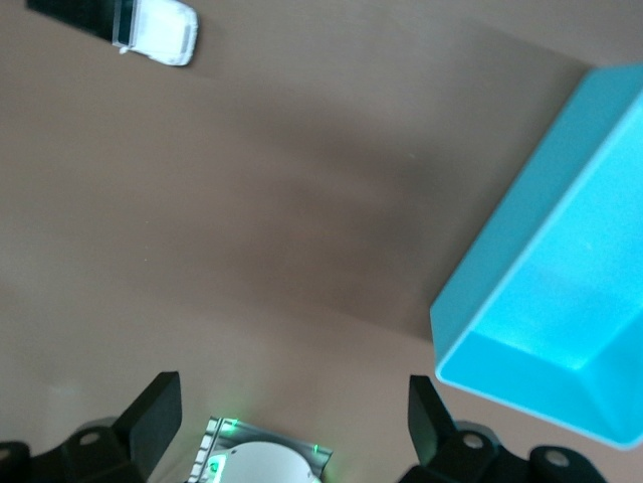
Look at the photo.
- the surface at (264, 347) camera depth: 20.4 in
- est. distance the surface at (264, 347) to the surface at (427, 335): 8.4 in
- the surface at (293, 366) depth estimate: 20.9 in
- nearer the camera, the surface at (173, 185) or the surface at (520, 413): the surface at (173, 185)
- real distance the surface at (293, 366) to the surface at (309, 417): 4.0 in
